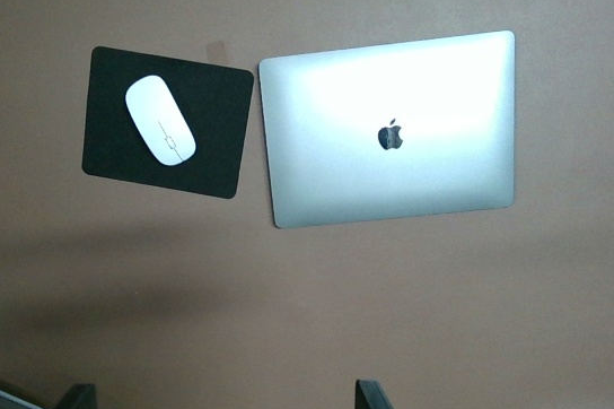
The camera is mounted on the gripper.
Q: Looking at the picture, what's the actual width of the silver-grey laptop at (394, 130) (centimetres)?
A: Approx. 20.9 cm.
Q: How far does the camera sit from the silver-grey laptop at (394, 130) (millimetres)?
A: Approx. 537 mm.
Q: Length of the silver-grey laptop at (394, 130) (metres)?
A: Approx. 0.302 m.
